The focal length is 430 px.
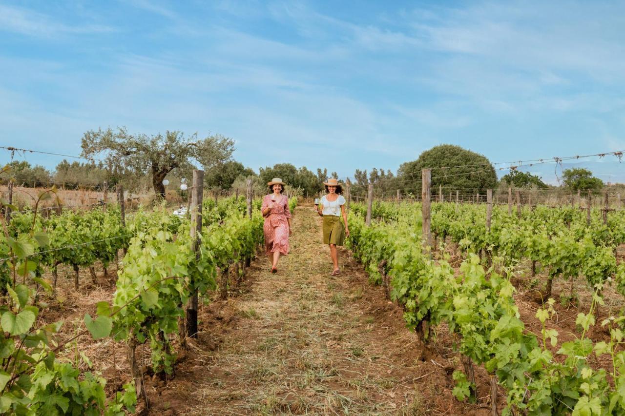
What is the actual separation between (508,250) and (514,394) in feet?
20.1

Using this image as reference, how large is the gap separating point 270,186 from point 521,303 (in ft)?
15.7

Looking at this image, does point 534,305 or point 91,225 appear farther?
point 91,225

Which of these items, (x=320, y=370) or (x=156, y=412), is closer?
(x=156, y=412)

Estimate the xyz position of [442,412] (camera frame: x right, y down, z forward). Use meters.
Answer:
(1.03, 1.62, 3.42)

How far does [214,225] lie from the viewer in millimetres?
6137

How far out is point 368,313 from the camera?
6.07 meters

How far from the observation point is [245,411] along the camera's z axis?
339 centimetres

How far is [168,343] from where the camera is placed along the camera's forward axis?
3.84 meters

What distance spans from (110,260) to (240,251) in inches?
95.1

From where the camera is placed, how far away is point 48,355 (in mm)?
1763

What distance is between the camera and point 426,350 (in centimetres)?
443

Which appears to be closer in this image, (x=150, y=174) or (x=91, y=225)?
(x=91, y=225)

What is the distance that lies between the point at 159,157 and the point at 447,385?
28285mm

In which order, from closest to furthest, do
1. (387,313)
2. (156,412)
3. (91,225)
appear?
(156,412) → (387,313) → (91,225)

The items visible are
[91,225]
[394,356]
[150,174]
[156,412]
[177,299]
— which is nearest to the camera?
[156,412]

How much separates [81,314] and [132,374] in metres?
3.04

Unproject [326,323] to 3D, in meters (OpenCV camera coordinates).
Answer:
(0.18, 1.47, 5.48)

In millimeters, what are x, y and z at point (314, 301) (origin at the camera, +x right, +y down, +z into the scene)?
(25, 1397, 6434)

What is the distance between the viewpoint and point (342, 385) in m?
3.85

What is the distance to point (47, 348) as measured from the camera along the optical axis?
2.29 metres

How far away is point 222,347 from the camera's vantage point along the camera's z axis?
470 cm

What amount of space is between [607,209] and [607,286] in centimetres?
376
